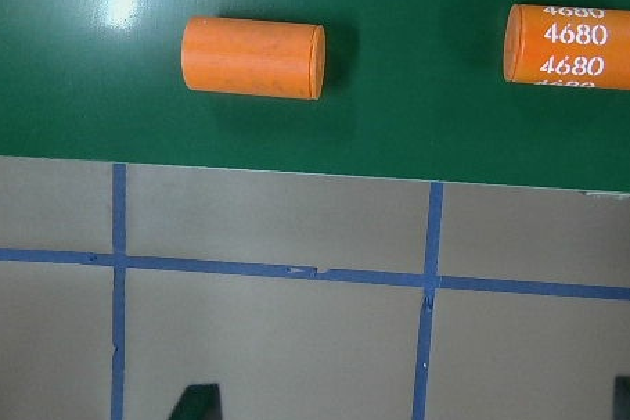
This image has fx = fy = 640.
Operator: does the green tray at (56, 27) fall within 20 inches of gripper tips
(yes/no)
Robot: Yes.
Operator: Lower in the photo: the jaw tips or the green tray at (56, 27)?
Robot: The jaw tips.
